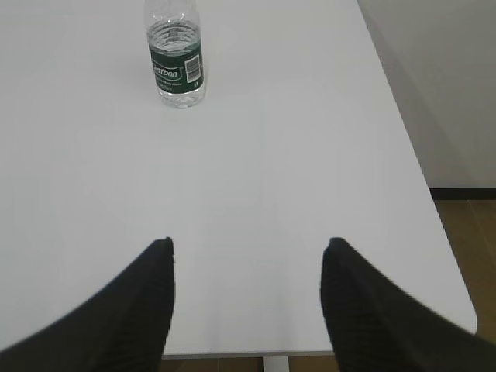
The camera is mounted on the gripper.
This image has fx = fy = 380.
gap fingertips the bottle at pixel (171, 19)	32 cm.
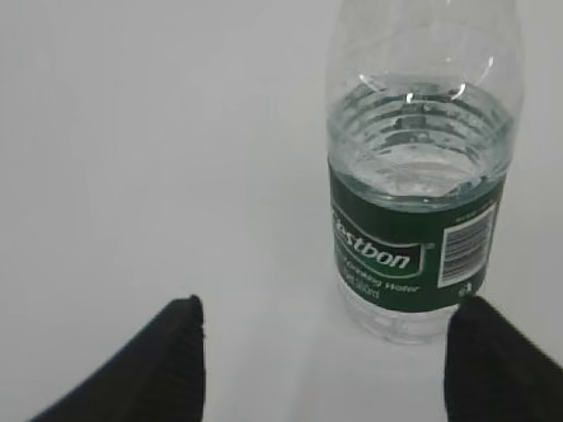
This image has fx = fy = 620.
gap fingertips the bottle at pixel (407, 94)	7 cm.
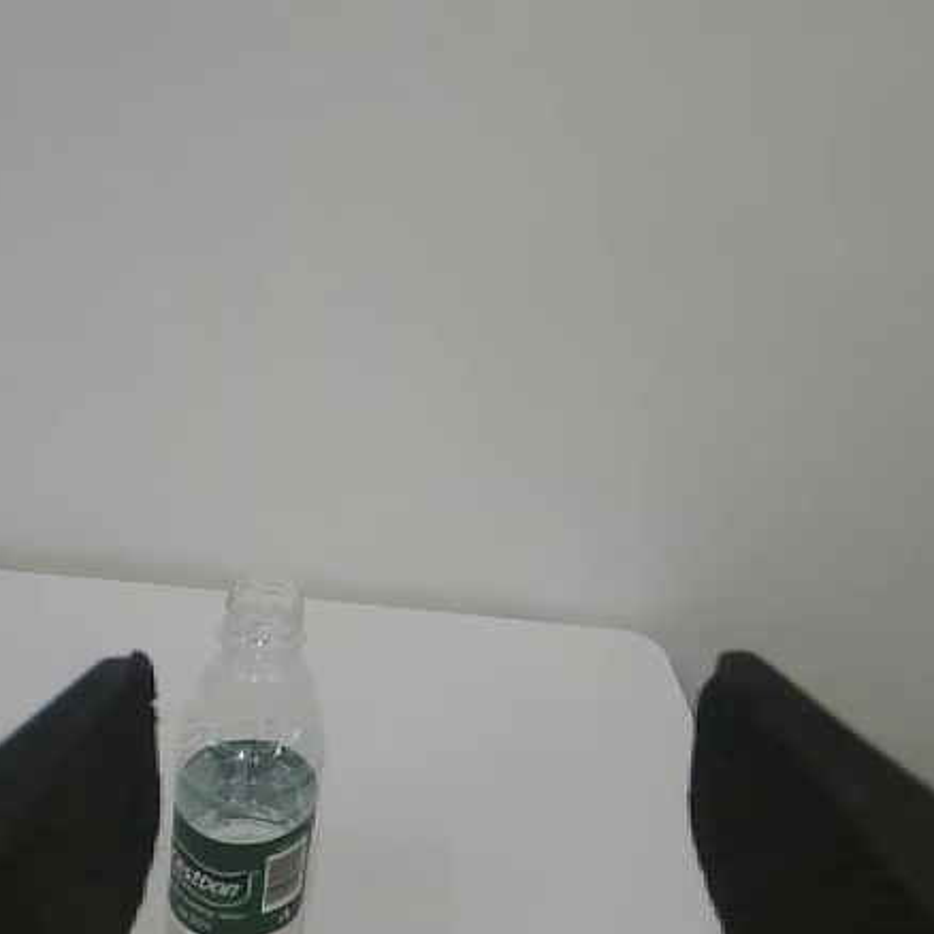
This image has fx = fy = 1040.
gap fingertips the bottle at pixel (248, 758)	29 cm.
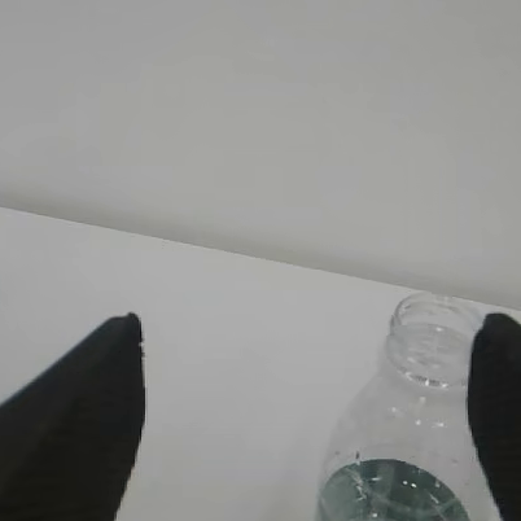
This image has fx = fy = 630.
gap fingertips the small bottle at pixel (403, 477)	10 cm.
